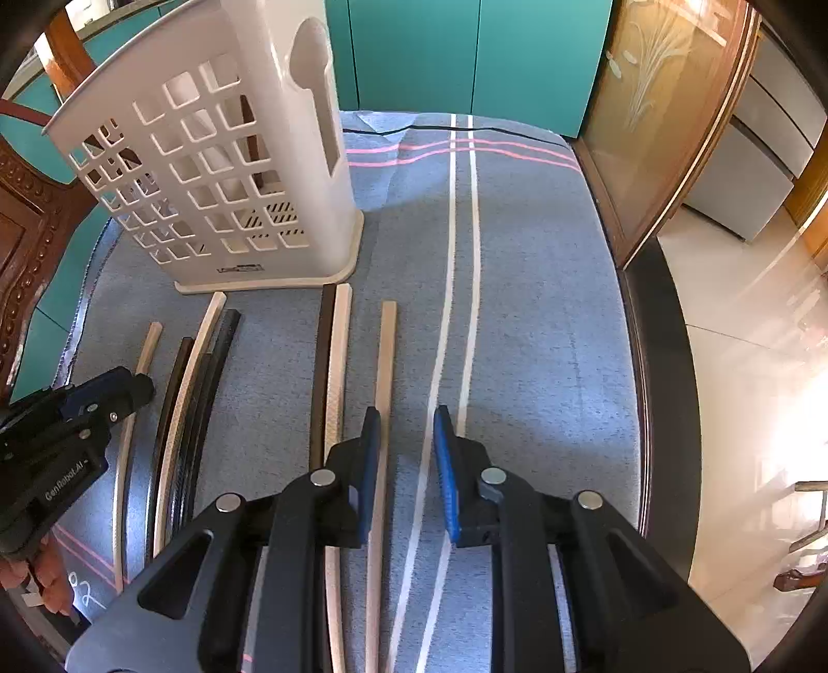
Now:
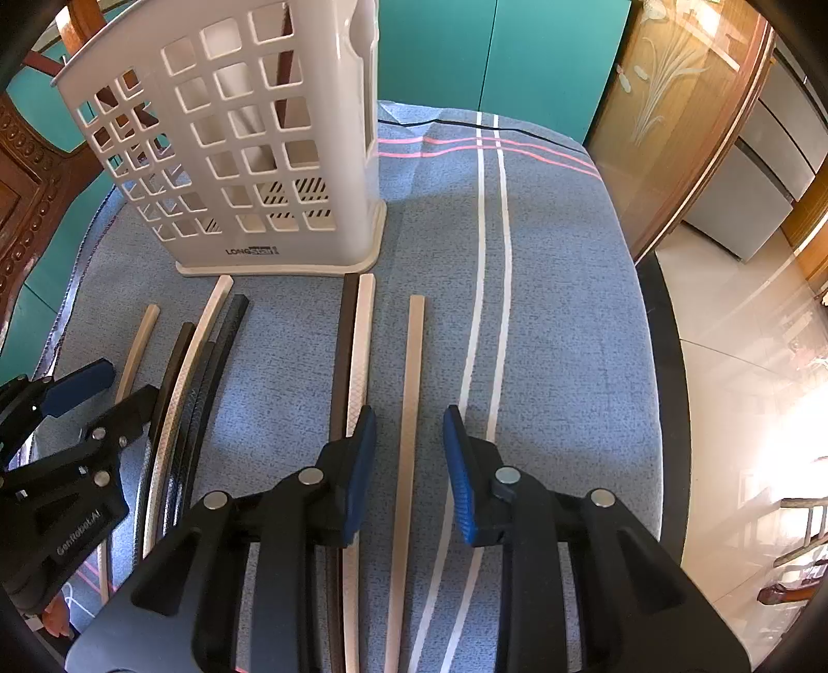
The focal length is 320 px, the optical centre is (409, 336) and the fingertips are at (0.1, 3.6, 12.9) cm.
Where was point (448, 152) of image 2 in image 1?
[422, 158]
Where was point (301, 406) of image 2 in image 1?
[287, 408]
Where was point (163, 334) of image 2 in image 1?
[166, 349]
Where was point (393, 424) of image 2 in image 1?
[379, 424]
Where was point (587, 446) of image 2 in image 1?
[557, 440]
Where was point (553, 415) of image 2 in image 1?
[523, 410]
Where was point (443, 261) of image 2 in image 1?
[415, 266]
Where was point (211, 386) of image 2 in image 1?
[210, 393]
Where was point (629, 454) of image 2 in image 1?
[602, 447]
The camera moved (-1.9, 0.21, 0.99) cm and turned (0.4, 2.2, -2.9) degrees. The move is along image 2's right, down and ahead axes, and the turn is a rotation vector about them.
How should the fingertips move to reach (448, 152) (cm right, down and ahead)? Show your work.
In image 1: (422, 158)
Lens distortion: too large to triangulate
Estimated depth: about 19.4 cm
Right of the camera: about 2.7 cm
Down from the camera: about -12.7 cm
From the fingertips = (right, down, depth) - fingertips = (2.7, -12.7, 19.4) - (0.1, 3.6, 12.9) = (2.6, -16.3, 6.5) cm
If I closed now, would that point be between the fingertips? no
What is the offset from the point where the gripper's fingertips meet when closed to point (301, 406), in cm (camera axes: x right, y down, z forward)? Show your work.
In image 1: (287, 408)
Lens distortion: too large to triangulate
Estimated depth: about 13.0 cm
Right of the camera: about -4.7 cm
Down from the camera: about 3.0 cm
From the fingertips = (right, down, depth) - fingertips = (-4.7, 3.0, 13.0) - (0.1, 3.6, 12.9) = (-4.8, -0.6, 0.1) cm
If I closed now, would that point be between the fingertips? maybe
